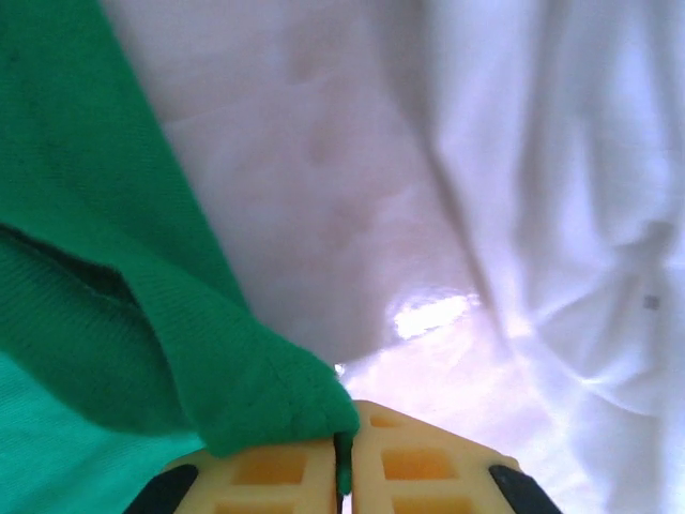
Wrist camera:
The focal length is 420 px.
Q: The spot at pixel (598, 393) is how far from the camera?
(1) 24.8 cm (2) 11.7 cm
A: (2)
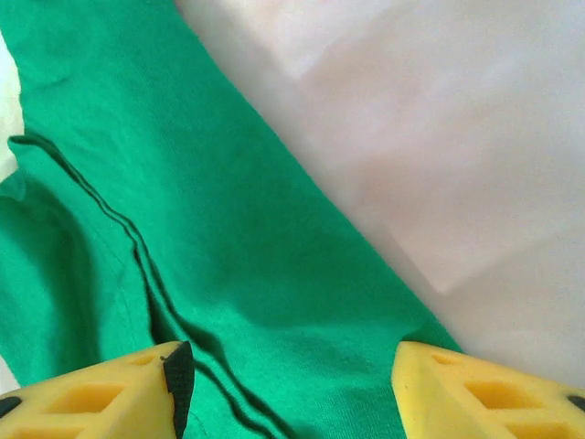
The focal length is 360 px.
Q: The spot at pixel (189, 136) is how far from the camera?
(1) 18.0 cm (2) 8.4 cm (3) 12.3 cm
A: (3)
